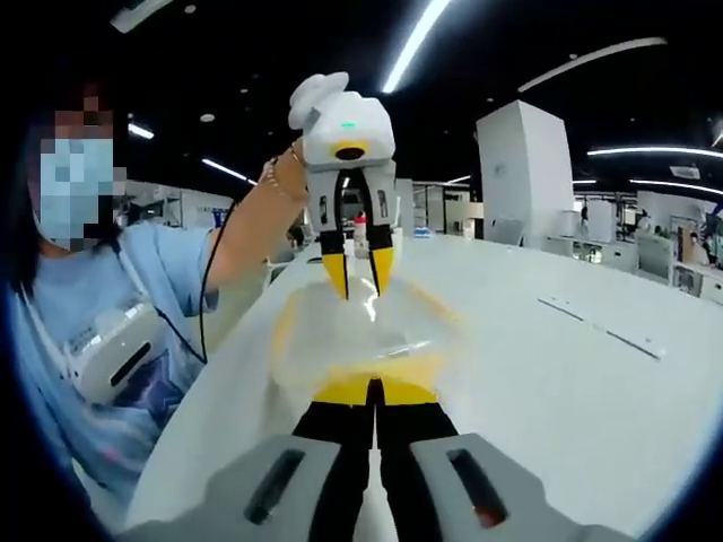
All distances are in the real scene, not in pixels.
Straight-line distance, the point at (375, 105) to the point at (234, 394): 0.304 metres.
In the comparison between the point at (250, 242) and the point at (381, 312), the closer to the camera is the point at (250, 242).
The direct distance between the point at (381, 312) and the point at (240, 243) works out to 0.258 metres.
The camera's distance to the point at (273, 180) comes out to 0.257 metres.
